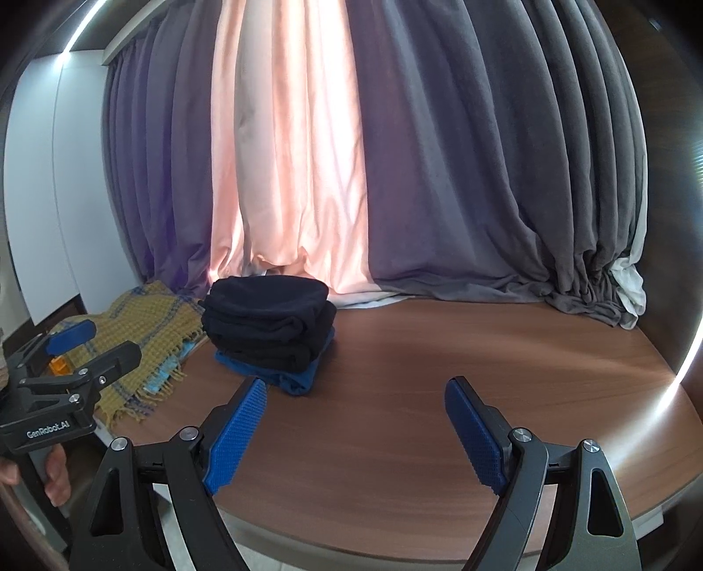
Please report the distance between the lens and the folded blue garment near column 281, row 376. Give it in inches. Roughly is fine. around 18 inches
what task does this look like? folding and stacking clothes
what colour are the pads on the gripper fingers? blue
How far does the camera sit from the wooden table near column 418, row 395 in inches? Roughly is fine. around 17 inches
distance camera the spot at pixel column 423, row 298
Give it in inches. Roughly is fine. around 28 inches
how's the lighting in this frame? dim overall, with light coming through the curtains
